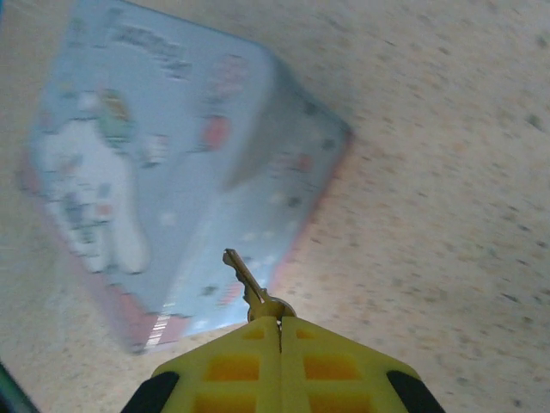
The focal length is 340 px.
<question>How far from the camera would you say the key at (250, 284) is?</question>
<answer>About 107 mm.</answer>
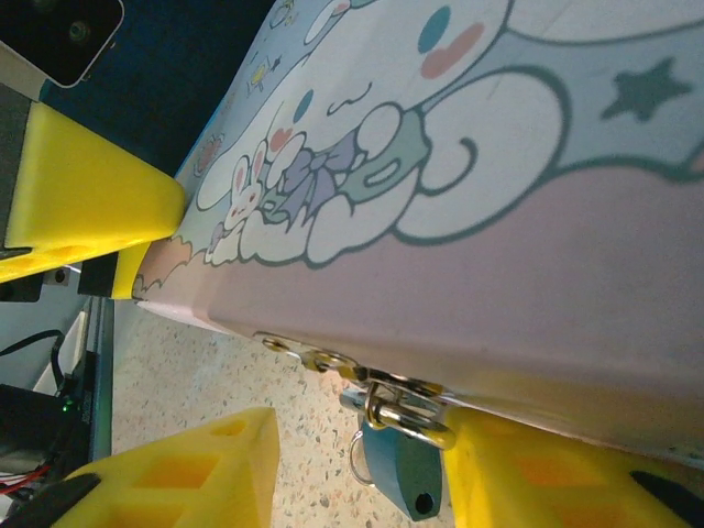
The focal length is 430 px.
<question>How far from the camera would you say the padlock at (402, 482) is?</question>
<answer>About 96 mm.</answer>
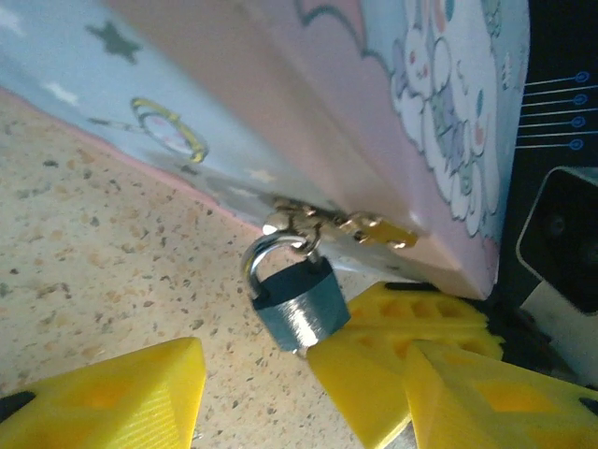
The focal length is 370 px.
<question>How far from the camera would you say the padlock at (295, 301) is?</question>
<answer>About 93 mm.</answer>
